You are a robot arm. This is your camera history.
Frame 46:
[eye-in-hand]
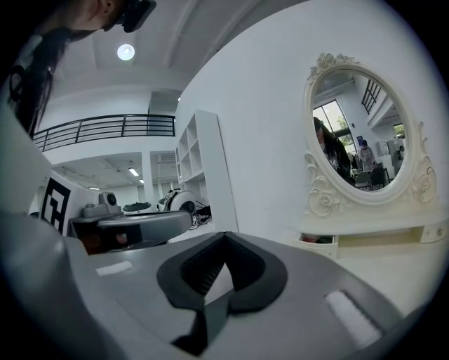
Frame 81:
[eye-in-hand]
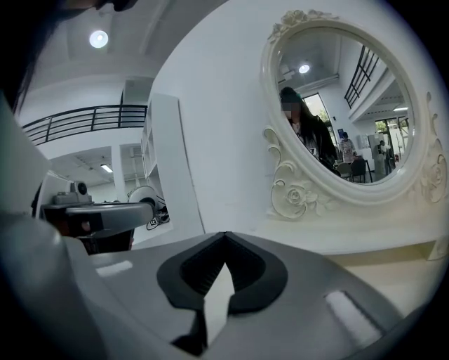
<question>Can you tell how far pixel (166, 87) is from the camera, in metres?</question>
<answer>I'd estimate 1.02 metres.</answer>
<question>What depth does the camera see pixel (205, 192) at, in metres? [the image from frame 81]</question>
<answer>Maybe 0.73 metres.</answer>
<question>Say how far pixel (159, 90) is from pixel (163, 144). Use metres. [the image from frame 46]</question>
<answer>That's roughly 2.50 metres.</answer>
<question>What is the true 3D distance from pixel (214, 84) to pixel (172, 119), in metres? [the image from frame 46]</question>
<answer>About 2.66 metres.</answer>
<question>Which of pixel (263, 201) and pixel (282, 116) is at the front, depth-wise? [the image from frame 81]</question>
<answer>Pixel (282, 116) is the nearer one.</answer>
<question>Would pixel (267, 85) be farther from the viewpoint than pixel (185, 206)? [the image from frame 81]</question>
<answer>no</answer>
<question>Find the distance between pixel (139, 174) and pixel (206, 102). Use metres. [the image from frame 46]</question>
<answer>~4.37 metres</answer>
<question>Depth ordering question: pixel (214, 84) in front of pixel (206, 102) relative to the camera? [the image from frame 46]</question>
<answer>yes</answer>
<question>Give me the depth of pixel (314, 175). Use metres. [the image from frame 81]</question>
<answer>Maybe 0.23 metres.</answer>
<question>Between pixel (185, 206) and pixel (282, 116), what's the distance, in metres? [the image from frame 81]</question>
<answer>Around 0.80 metres.</answer>
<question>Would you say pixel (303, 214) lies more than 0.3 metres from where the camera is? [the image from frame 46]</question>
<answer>yes</answer>
